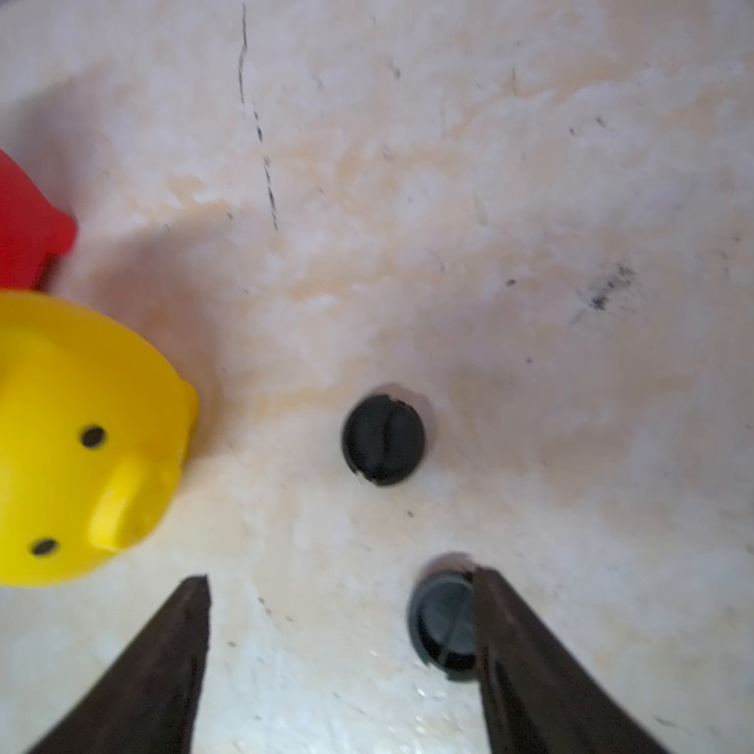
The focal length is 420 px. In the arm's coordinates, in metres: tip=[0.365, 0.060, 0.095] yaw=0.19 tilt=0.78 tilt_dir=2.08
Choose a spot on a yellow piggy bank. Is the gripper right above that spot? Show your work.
Yellow piggy bank: pixel (19, 417)
Spot straight below the gripper: (399, 557)
Error right in the picture ≈ -0.100 m
Error up in the picture ≈ 0.044 m
Picture right, in the arm's axes = (cos(yaw), sin(yaw)) = (cos(0.19), sin(0.19)) = (0.982, 0.189)
Picture up, in the arm's axes = (-sin(yaw), cos(yaw)) = (-0.189, 0.982)
Move = error right · picture right + error up · picture up = -0.100 · (0.982, 0.189) + 0.044 · (-0.189, 0.982) = (-0.107, 0.024) m
Goal = tip + move = (0.365, 0.060) + (-0.107, 0.024) = (0.258, 0.084) m
Length of the move = √((-0.107)² + 0.024²) = 0.110 m
Lined up (within 0.02 m)? 0.110 ≥ 0.02, so no
